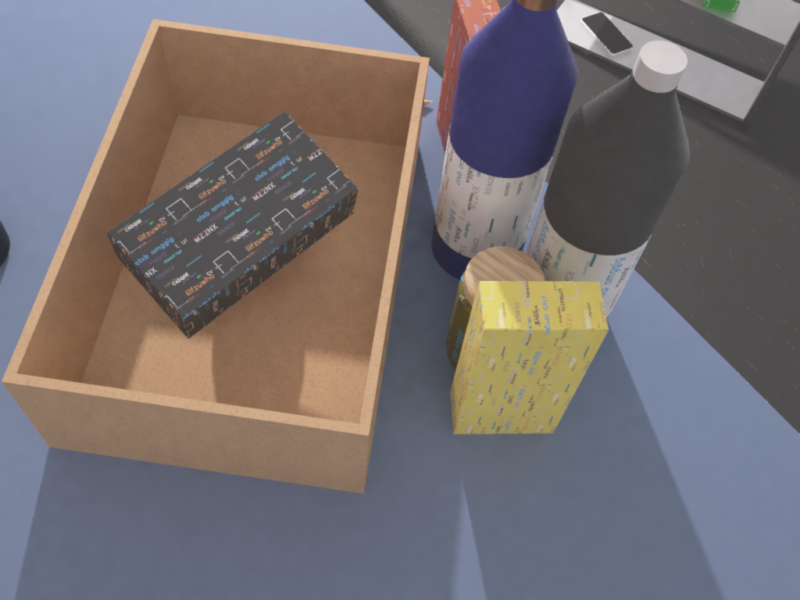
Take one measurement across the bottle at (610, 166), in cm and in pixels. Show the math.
True span ≈ 8.6 cm
Edges: (562, 141), (670, 198)
Apparent span = √((670 − 562)² + (198 − 141)²) = 122 px
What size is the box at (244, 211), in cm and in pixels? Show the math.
True span ≈ 18.1 cm
Edges: (144, 288), (323, 152)
Apparent span = √((323 − 144)² + (288 − 152)²) = 225 px
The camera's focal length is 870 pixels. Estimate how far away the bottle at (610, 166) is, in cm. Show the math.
Depth = focal length × true span / apparent span = 870 × 8.6 / 122 = 61.3 cm
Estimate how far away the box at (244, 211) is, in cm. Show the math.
Depth = focal length × true span / apparent span = 870 × 18.1 / 225 = 70.0 cm
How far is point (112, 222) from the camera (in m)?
0.758
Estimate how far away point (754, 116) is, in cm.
218.7
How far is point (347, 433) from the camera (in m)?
0.607
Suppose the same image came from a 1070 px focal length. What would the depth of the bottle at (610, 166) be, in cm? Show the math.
Depth = focal length × true span / apparent span = 1070 × 8.6 / 122 = 75.4 cm
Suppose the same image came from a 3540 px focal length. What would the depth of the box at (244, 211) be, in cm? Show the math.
Depth = focal length × true span / apparent span = 3540 × 18.1 / 225 = 284.8 cm
